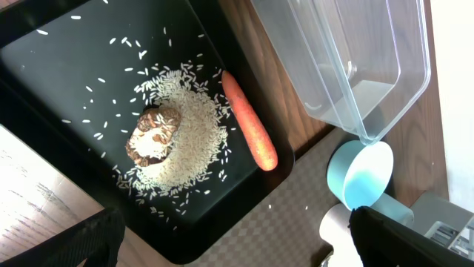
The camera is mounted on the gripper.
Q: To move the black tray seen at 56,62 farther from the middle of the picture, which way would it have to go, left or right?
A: left
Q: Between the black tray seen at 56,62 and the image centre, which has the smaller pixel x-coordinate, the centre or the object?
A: the object
